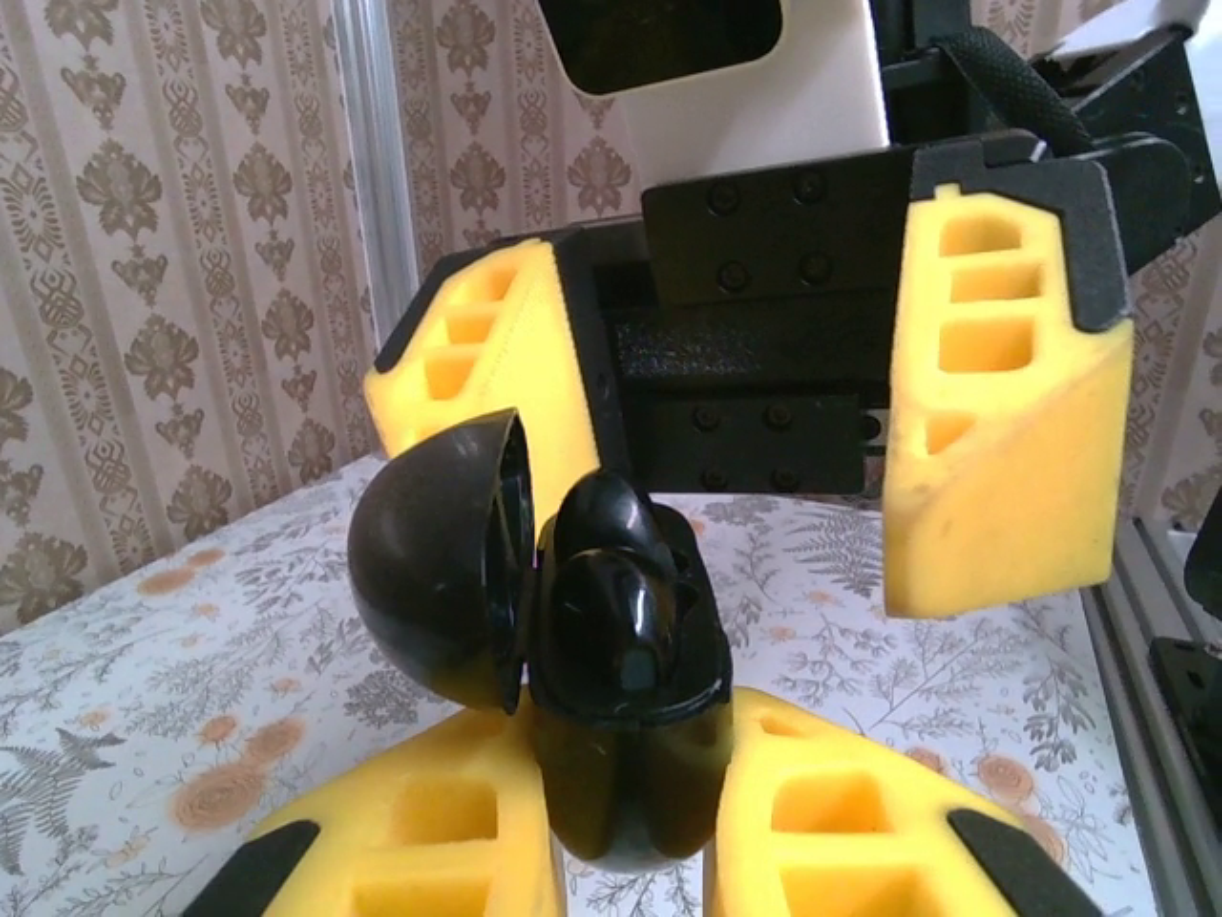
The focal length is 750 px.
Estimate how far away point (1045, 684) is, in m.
0.453
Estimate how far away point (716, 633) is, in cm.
7.5
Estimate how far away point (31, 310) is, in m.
0.531
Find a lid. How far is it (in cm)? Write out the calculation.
Position in the image: (443, 520)
Edges: (350, 545), (531, 562)
Size in the image = sqrt((531 - 350)^2 + (562 - 545)^2) = 182 px
True size ≈ 1.8 cm
Distance from the camera = focal length * true size / size in the image = 750 * 1.8 / 182 = 7.4 cm
